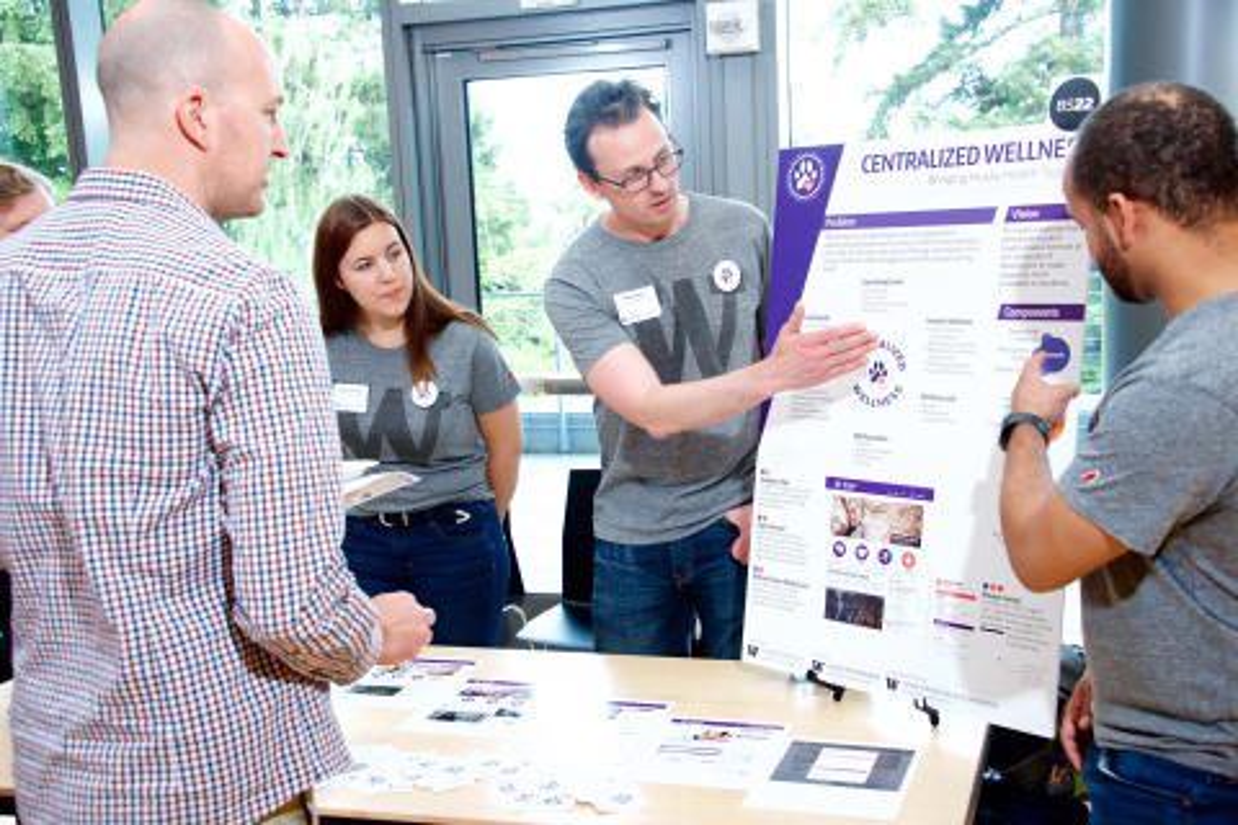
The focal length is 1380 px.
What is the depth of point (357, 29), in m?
3.722
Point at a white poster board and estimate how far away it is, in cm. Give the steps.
Position in the image: (916, 421)
Endpoints: (896, 689), (937, 137)
Apparent size = √((937 - 896)² + (689 - 137)²) = 554 px
Actual size ≈ 86.3 cm
Distance from the camera = focal length · actual size / apparent size = 1380 · 86.3 / 554 = 215.0 cm
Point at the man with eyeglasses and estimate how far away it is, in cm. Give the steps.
Position in the image: (674, 375)
Endpoints: (648, 91), (684, 653)
Apparent size = √((684 - 648)² + (653 - 91)²) = 563 px
Actual size ≈ 99.6 cm
Distance from the camera = focal length · actual size / apparent size = 1380 · 99.6 / 563 = 244.1 cm
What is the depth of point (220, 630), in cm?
168.8
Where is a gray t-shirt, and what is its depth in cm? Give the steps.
Position in the image: (677, 354)
Endpoints: (664, 540), (692, 194)
Apparent size = √((692 - 664)² + (540 - 194)²) = 347 px
Actual size ≈ 61.4 cm
Distance from the camera = focal length · actual size / apparent size = 1380 · 61.4 / 347 = 244.2 cm
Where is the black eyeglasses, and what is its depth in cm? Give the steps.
Position in the image: (646, 176)
Endpoints: (620, 186), (682, 155)
Apparent size = √((682 - 620)² + (186 - 155)²) = 69 px
Actual size ≈ 12.0 cm
Distance from the camera = focal length · actual size / apparent size = 1380 · 12.0 / 69 = 240.0 cm
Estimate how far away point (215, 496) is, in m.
1.670
